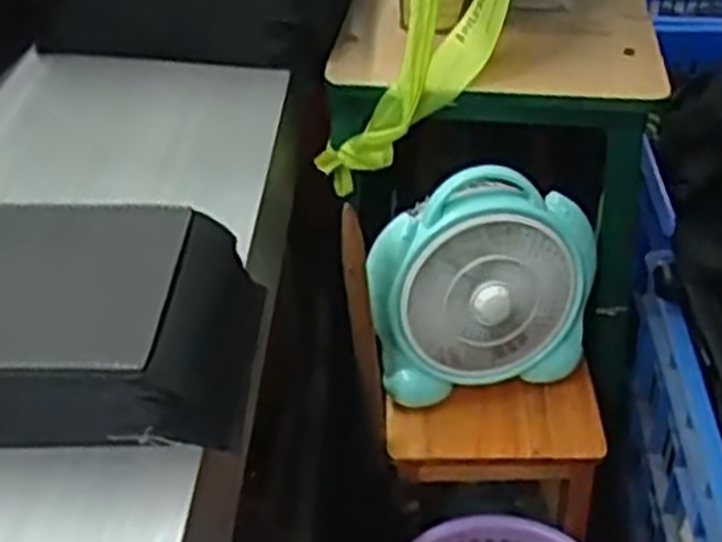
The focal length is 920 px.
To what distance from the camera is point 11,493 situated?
53.2 cm

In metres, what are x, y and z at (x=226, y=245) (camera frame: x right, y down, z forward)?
(-0.092, -0.018, 0.641)

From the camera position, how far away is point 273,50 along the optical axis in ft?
3.022

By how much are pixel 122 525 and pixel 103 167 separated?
38.7 centimetres

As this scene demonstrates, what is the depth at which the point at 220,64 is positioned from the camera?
0.914m

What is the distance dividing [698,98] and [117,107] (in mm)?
927

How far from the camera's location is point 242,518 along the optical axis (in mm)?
963

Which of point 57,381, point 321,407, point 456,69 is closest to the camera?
point 57,381

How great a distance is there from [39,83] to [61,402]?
1.343ft

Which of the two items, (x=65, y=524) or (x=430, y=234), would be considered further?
(x=430, y=234)

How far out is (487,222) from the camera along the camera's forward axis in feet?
2.900

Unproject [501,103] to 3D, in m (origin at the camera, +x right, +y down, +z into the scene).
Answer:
(0.136, -0.162, 0.874)

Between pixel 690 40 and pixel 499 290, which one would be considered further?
pixel 690 40

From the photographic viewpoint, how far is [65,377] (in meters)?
0.516

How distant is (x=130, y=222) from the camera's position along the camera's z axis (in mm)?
618

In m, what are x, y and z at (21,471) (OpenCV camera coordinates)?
(-0.191, 0.112, 0.544)

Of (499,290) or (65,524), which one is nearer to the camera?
(65,524)

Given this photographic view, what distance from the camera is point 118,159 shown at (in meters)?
0.823

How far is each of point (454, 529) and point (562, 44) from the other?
0.525 metres

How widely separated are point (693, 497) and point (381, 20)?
586 millimetres

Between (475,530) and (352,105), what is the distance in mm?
472

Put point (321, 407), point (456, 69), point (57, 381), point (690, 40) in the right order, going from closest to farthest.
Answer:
point (57, 381)
point (456, 69)
point (321, 407)
point (690, 40)

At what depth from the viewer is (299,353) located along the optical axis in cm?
109.7
